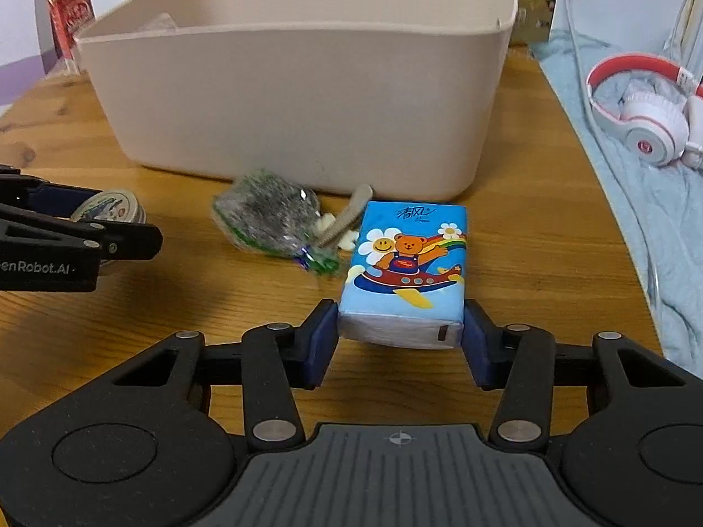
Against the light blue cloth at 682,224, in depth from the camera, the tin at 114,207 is closer.
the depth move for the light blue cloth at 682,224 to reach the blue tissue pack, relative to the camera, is closer
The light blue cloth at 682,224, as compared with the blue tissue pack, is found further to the right in the image.
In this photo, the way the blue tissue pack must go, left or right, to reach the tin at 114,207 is left.
